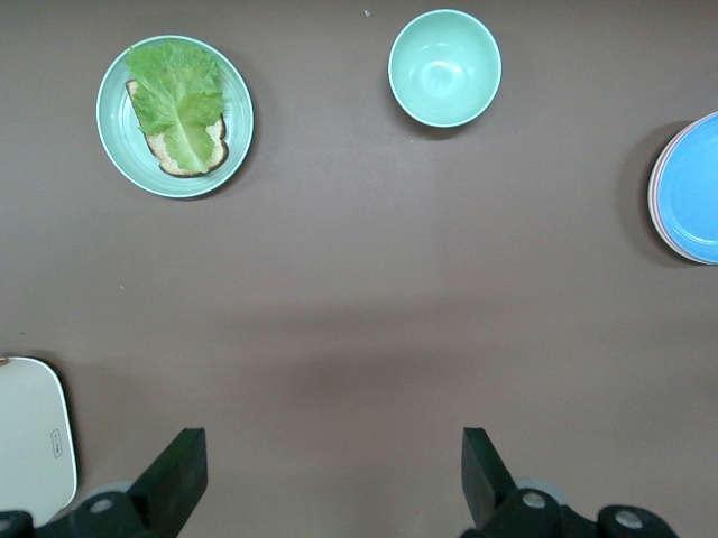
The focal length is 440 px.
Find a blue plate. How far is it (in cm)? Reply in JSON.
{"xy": [687, 193], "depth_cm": 56.8}
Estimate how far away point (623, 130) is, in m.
0.571
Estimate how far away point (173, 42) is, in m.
0.536
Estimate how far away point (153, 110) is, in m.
0.543
